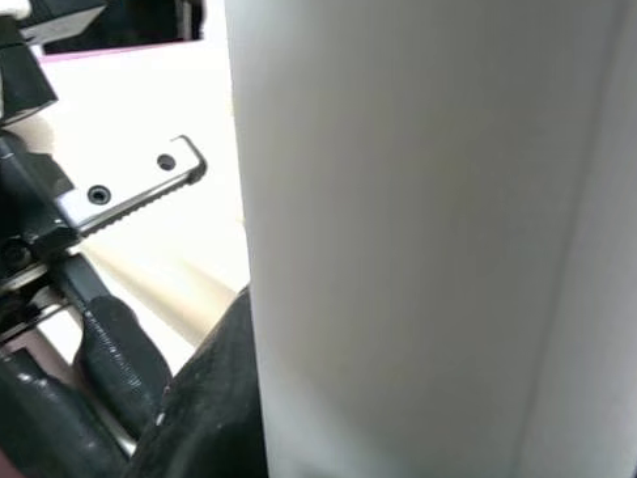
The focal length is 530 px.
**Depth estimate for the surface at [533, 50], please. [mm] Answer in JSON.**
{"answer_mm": 38}

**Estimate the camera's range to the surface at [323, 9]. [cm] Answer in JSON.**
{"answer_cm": 4.2}

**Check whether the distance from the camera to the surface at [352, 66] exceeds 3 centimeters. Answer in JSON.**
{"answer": true}

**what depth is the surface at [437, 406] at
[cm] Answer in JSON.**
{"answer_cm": 5.3}

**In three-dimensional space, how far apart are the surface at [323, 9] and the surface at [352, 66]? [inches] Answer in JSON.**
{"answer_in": 0.2}

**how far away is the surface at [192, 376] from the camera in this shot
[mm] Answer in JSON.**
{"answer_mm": 65}

